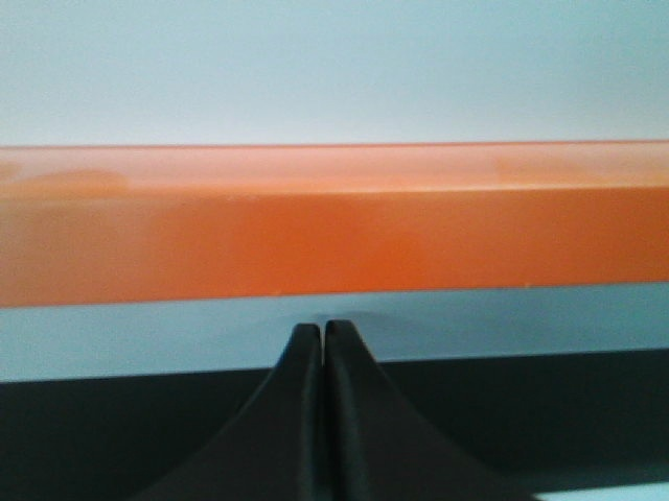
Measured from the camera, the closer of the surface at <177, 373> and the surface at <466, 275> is the surface at <466, 275>.
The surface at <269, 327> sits 136 mm from the camera.
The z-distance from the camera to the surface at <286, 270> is 103 mm.
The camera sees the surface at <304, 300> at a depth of 133 mm.
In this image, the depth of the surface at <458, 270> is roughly 105 mm.
